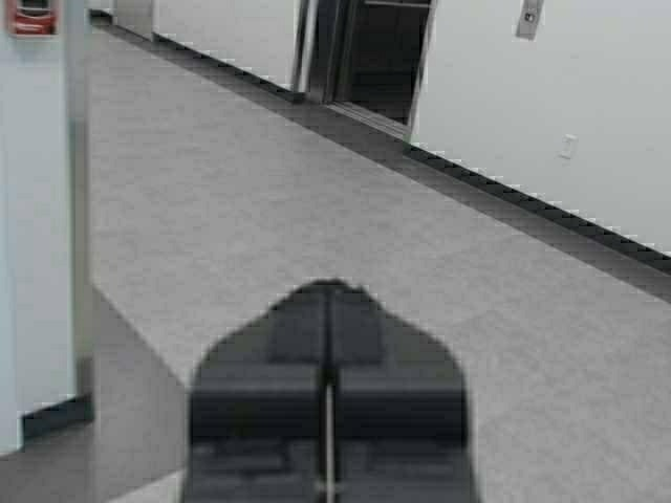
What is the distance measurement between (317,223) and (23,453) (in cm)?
174.3

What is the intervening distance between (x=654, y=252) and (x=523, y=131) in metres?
0.922

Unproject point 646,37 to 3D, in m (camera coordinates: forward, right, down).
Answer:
(3.130, 1.400, -1.054)

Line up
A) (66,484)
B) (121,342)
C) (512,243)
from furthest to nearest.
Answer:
(512,243) > (121,342) > (66,484)

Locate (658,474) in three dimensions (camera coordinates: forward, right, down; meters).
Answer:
(1.922, 0.896, 0.565)

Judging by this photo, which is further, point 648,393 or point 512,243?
point 512,243

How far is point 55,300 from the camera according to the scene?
1.575 m

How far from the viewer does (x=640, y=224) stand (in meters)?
3.312

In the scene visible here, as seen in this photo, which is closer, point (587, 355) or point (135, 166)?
point (587, 355)

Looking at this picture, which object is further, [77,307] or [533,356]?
[533,356]

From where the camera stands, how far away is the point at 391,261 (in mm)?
2889

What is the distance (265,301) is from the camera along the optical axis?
242.7cm

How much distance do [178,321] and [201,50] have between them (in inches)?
160.93

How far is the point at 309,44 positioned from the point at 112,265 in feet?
9.579

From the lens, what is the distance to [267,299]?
96.27 inches

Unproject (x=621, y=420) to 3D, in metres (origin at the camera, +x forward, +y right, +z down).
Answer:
(2.122, 0.873, 0.460)

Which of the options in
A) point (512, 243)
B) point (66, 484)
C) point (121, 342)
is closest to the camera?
point (66, 484)

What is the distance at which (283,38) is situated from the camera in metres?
4.987

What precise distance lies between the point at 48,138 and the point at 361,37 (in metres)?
4.438

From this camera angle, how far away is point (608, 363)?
2415 mm

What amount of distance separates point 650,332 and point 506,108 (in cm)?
157.0

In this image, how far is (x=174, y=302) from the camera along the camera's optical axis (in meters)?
2.355

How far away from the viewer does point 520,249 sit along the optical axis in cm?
321.4
